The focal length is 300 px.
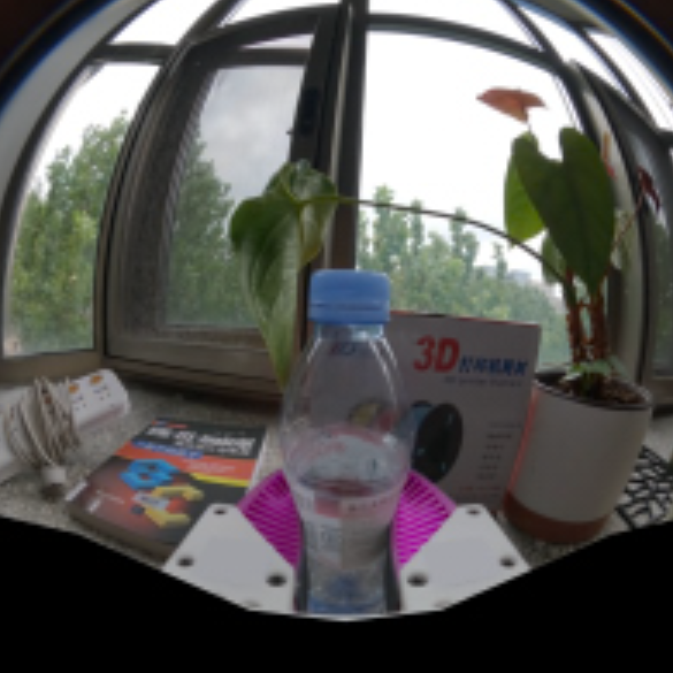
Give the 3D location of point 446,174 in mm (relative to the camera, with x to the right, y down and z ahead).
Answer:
(232, -350, 547)

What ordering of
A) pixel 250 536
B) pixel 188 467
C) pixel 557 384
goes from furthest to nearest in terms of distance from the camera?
pixel 188 467, pixel 557 384, pixel 250 536

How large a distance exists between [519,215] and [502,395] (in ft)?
0.711

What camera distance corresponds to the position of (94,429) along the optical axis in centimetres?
27.5

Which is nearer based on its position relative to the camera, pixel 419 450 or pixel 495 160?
pixel 419 450

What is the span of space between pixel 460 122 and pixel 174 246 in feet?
2.366

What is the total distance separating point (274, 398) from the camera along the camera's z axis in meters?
0.559

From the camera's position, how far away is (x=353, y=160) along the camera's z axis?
0.544 metres

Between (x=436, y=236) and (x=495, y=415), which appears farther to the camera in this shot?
(x=436, y=236)

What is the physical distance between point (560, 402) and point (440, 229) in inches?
18.02

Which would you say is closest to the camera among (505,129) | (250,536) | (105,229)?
(250,536)

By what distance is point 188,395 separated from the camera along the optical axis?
0.596 metres

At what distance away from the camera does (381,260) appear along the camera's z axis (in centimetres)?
59.3

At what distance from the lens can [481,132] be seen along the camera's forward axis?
20.32 inches

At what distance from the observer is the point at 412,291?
23.40 inches

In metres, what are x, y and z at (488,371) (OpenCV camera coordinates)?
(0.132, 0.029, 0.238)

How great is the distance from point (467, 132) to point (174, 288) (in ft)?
2.489

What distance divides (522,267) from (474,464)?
1.602 ft

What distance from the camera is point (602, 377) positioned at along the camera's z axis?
0.700 feet

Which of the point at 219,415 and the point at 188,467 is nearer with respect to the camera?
the point at 188,467

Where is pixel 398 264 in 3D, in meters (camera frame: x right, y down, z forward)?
(0.124, -0.147, 0.590)

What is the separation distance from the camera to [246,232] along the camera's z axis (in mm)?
207

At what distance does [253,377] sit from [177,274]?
0.303 metres
